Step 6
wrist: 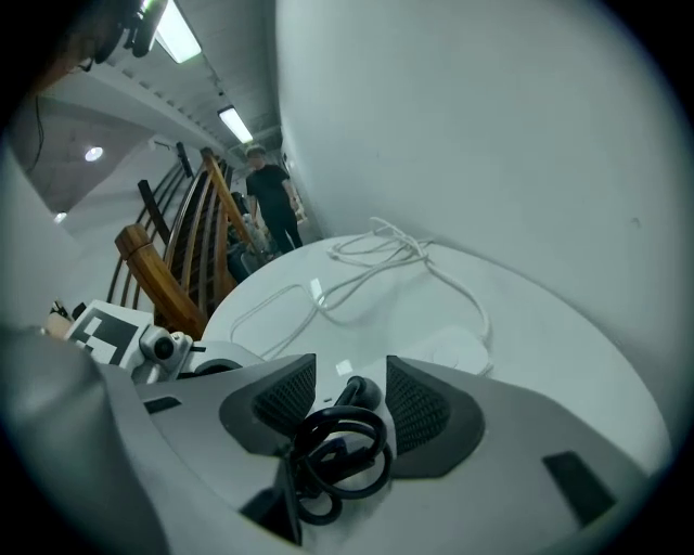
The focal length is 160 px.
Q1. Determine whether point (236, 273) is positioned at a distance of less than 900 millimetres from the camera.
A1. no

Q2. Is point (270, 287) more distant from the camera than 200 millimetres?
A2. yes

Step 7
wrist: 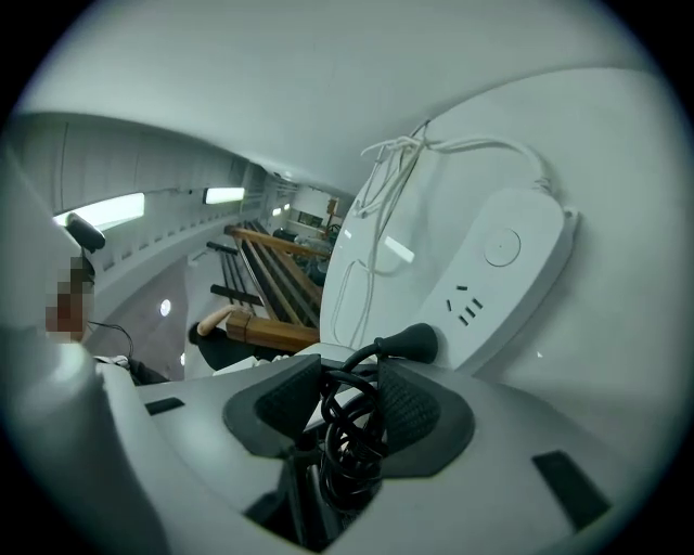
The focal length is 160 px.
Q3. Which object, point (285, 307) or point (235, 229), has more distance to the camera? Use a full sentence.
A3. Of point (285, 307) and point (235, 229), the one with the larger depth is point (235, 229).

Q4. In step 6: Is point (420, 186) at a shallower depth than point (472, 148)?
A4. no

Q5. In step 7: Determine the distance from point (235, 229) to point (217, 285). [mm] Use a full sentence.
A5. Between point (235, 229) and point (217, 285), the distance is 1478 millimetres.

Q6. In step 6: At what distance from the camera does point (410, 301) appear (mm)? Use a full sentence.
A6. Point (410, 301) appears at a camera distance of 221 millimetres.

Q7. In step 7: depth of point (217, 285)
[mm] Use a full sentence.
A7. Point (217, 285) sits 3105 millimetres from the camera.

